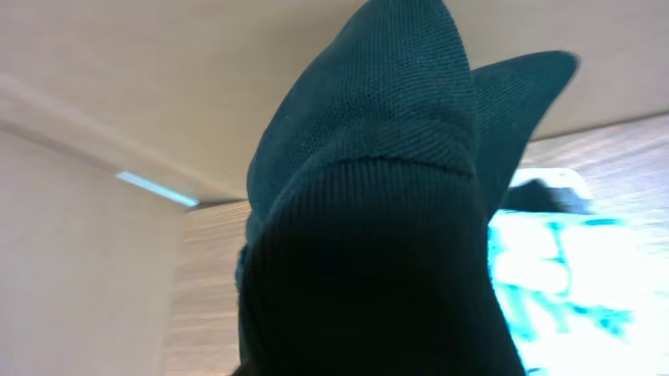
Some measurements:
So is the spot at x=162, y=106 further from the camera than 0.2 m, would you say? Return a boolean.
True

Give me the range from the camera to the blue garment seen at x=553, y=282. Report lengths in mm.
The distance from the camera to the blue garment seen at x=553, y=282 is 164 mm.

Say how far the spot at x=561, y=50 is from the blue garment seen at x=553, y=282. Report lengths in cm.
The distance separating the spot at x=561, y=50 and the blue garment seen at x=553, y=282 is roughly 18 cm.

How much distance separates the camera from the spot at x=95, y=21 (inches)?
The z-distance from the camera to the spot at x=95, y=21 is 8 in.

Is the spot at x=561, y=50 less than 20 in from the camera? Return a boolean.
True

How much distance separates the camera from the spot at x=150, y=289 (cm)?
The spot at x=150, y=289 lies at roughly 46 cm from the camera.

